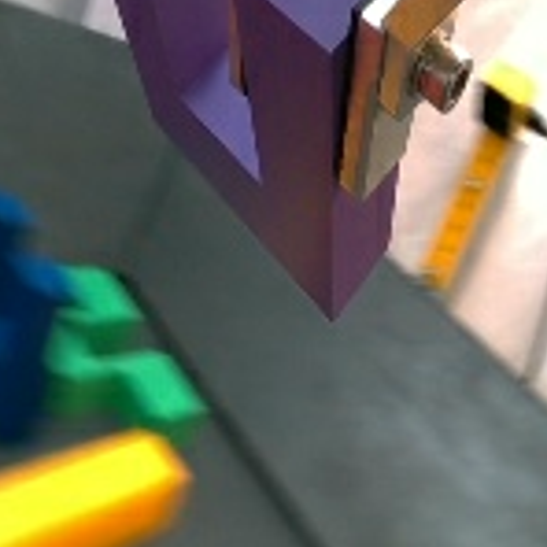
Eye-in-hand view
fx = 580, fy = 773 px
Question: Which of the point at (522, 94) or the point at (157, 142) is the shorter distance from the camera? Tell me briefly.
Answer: Looks like the point at (522, 94).

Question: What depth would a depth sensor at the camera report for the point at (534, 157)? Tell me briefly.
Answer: Looks like 57.4 centimetres.

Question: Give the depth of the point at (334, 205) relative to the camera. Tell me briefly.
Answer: Somewhere near 15.4 centimetres.

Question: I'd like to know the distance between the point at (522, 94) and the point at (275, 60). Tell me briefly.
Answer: approx 45.5 centimetres

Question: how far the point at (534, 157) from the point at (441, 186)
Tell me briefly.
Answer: Around 11.4 centimetres, point to point.

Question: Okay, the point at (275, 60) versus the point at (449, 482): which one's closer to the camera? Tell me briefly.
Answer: The point at (275, 60) is in front.

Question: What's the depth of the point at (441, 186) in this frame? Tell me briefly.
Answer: Approximately 66.4 centimetres.

